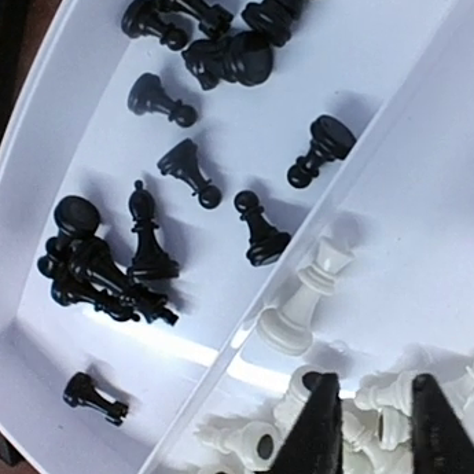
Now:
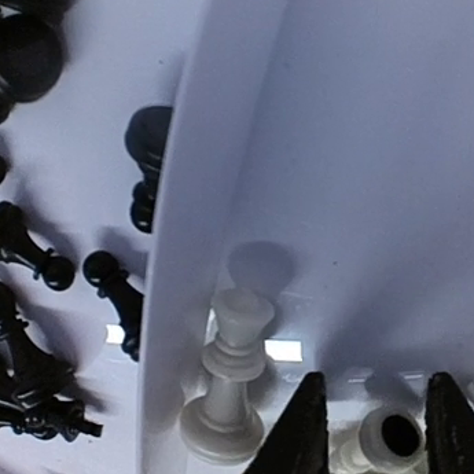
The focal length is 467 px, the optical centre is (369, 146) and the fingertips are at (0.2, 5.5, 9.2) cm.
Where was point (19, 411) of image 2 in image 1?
[114, 290]
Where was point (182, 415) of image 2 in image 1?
[262, 315]
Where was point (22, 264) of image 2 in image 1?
[188, 183]
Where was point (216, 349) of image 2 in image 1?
[312, 270]
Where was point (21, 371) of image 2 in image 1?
[140, 257]
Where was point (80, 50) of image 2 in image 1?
[284, 66]
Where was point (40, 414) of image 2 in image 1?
[133, 296]
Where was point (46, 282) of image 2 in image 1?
[199, 200]
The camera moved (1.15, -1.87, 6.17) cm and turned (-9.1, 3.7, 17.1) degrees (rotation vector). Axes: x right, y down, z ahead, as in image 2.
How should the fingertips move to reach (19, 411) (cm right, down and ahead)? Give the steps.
Match in image 1: (114, 290)
Lens distortion: too large to triangulate
Depth ~ 9.8 cm
Right of the camera ~ -10.6 cm
Down from the camera ~ 8.1 cm
From the fingertips = (right, down, depth) - fingertips = (-10.6, 8.1, 9.8) - (0.2, 5.5, 9.2) = (-10.8, 2.6, 0.6) cm
Is that point where the fingertips would close? no
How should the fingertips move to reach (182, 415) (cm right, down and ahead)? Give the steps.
Match in image 1: (262, 315)
Lens distortion: too large to triangulate
Depth ~ 8.3 cm
Right of the camera ~ -4.0 cm
Down from the camera ~ 5.8 cm
From the fingertips = (right, down, depth) - fingertips = (-4.0, 5.8, 8.3) - (0.2, 5.5, 9.2) = (-4.2, 0.3, -0.9) cm
Is that point where the fingertips would close? maybe
